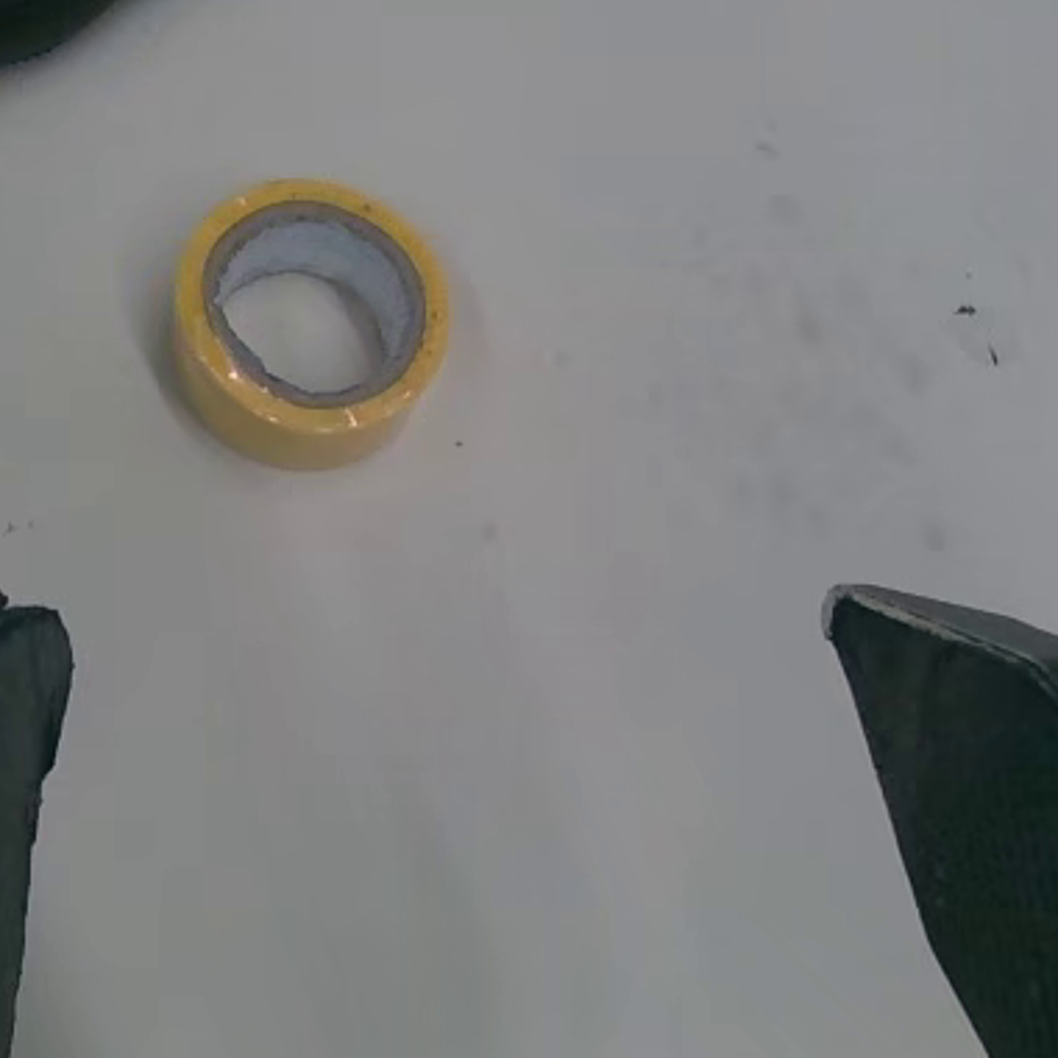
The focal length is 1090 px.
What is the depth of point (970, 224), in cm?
25.1
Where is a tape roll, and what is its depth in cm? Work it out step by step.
Location: (321, 229)
Edge pixels: (310, 182), (310, 469)
Apparent size = 469 - 182 = 287 px
Physical size ≈ 4.9 cm
Depth = focal length × physical size / apparent size = 1090 × 4.9 / 287 = 18.6 cm
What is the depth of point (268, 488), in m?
0.191
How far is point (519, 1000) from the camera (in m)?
0.170
